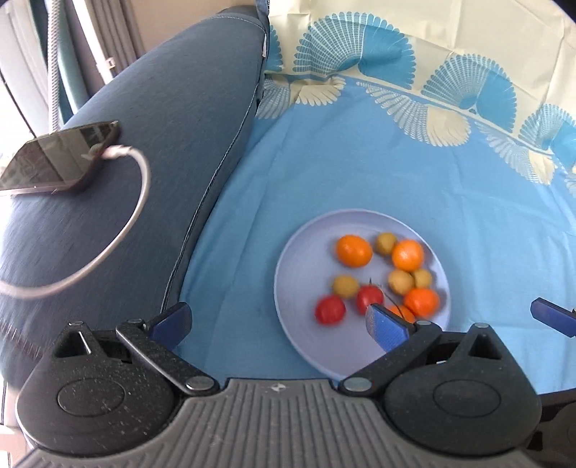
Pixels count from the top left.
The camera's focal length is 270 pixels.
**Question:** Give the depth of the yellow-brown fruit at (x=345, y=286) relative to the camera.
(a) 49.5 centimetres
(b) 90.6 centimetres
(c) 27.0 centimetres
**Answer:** (c)

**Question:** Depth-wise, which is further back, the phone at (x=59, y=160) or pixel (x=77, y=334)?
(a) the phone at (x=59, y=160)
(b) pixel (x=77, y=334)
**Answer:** (a)

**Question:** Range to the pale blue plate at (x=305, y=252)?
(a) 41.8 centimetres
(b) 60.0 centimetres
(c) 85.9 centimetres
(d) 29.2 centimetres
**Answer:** (d)

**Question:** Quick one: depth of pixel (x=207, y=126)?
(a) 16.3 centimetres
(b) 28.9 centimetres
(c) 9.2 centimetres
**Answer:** (b)

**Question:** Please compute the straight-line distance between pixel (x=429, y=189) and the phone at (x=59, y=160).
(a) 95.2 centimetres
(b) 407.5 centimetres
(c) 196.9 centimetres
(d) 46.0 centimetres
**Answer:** (d)

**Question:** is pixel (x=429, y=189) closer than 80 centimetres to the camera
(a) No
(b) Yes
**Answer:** (b)

